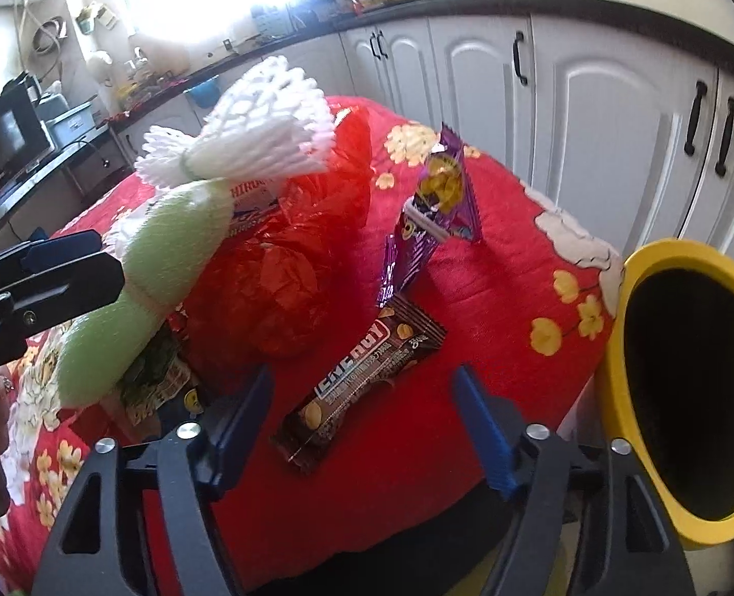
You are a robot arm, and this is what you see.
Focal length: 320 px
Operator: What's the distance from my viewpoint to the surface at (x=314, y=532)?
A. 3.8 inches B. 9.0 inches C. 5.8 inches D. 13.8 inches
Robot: A.
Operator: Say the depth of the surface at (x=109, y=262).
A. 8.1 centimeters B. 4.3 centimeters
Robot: A.
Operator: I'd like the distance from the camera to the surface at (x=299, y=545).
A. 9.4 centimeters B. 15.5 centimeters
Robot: A.
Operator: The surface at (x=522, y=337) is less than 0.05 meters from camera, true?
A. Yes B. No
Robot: B.
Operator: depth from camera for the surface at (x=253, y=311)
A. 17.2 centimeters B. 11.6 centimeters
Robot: B.
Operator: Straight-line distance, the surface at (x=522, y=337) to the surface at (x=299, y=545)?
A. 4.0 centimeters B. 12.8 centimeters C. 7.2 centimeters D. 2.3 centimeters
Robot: B.
